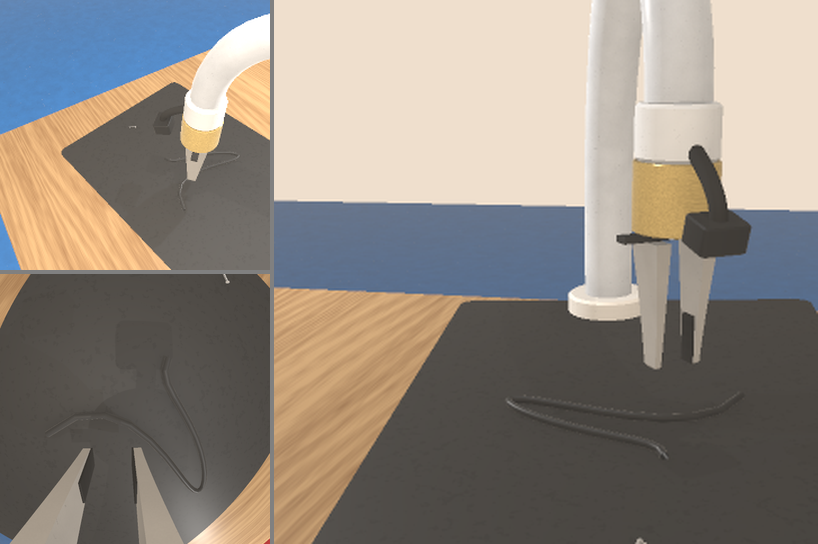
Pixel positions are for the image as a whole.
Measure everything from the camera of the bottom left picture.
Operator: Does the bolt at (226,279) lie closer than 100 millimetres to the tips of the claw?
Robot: no
